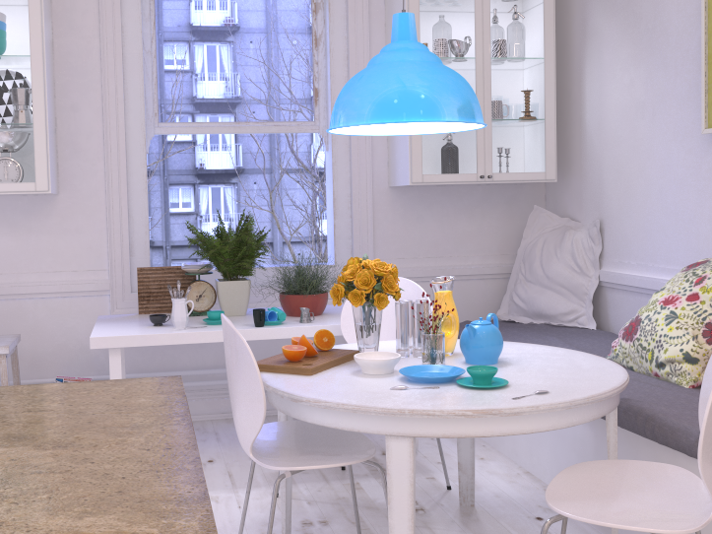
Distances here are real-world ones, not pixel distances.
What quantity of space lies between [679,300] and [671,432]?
0.74 metres

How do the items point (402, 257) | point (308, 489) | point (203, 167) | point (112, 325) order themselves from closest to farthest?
point (308, 489) < point (112, 325) < point (402, 257) < point (203, 167)

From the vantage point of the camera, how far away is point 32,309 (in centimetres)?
451

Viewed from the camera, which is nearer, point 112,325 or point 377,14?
point 112,325

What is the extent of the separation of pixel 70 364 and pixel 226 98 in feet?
5.50

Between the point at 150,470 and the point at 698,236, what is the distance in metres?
3.24

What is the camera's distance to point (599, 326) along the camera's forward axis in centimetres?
463

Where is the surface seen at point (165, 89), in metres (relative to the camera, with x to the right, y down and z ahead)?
(-1.05, -0.98, 4.73)

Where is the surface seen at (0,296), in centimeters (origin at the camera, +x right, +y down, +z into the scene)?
(-185, 15, 445)

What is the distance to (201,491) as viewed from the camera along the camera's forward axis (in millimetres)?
979

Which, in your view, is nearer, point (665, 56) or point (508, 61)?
point (665, 56)

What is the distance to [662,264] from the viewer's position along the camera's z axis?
4059 millimetres

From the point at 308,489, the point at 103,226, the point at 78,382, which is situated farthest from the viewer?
the point at 103,226

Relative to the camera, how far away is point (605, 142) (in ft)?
14.7

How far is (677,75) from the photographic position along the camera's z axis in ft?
12.7

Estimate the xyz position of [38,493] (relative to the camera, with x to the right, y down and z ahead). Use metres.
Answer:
(-0.36, 0.26, 0.98)

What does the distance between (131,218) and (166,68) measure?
0.85m

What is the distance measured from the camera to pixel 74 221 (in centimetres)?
453

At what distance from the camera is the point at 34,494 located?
3.19 ft

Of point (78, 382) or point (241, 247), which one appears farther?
point (241, 247)

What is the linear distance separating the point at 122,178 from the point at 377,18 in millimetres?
1661

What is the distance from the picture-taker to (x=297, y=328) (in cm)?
382

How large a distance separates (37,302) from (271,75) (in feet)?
5.84
